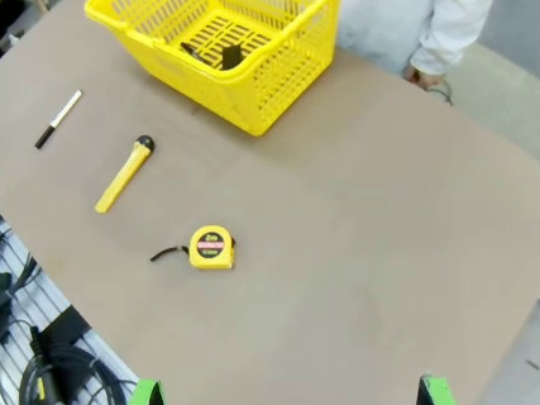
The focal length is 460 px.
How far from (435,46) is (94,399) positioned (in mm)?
913

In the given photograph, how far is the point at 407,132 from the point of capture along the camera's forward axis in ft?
2.156

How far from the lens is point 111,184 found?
700 mm

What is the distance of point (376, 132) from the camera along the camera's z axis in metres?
0.667

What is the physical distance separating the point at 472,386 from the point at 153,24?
0.755 m

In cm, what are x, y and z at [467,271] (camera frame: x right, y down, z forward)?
(25.6, 8.6, 55.4)

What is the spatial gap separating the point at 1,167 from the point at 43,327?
0.321 meters

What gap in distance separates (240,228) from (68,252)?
0.931ft

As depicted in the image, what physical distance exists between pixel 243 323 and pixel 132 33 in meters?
0.424

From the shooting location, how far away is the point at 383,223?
0.603 m

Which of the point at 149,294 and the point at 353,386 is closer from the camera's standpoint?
the point at 353,386

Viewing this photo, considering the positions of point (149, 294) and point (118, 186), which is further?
point (118, 186)

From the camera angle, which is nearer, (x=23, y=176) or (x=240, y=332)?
(x=240, y=332)

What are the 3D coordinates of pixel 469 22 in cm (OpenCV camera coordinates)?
(37.0, -34.8, 76.7)

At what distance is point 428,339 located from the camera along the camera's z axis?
527mm

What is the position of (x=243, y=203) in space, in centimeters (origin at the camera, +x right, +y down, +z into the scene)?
(-3.8, 0.1, 65.5)

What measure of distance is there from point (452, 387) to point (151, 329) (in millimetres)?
403

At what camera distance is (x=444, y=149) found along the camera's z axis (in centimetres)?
63.4

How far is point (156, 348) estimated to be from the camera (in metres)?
0.586

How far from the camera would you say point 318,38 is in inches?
24.50

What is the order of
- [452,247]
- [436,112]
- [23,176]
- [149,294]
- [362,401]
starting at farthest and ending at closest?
[23,176] → [436,112] → [149,294] → [452,247] → [362,401]

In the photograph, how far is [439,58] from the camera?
860 mm

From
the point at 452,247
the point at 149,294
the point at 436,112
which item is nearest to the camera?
the point at 452,247
